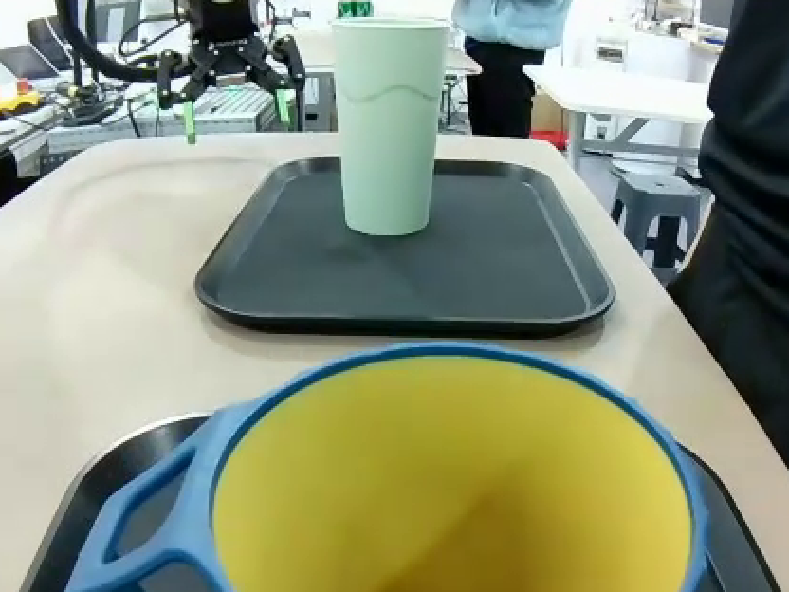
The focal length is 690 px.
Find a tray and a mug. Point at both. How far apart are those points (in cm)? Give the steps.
Tray: pixel (503, 268), depth ≈ 47.2 cm
Mug: pixel (444, 539), depth ≈ 14.5 cm
Difference in the image plane ≈ 10.6 cm
Depth difference = 47.2 − 14.5 = 32.7 cm
Straight-line distance = √(difference in the image plane² + depth difference²) = √(10.6² + 32.7²) = 34.4 cm
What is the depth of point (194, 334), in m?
0.386
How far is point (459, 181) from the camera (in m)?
0.652
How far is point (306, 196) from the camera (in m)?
0.593
